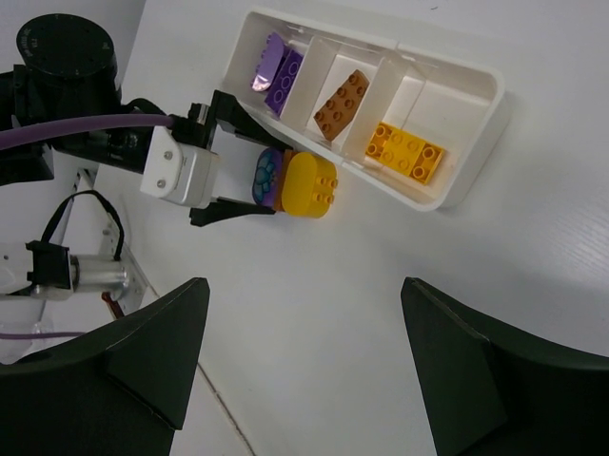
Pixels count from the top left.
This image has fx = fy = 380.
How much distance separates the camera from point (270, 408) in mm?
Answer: 417 millimetres
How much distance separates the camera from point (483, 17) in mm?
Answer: 287 millimetres
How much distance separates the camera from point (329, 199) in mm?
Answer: 372 millimetres
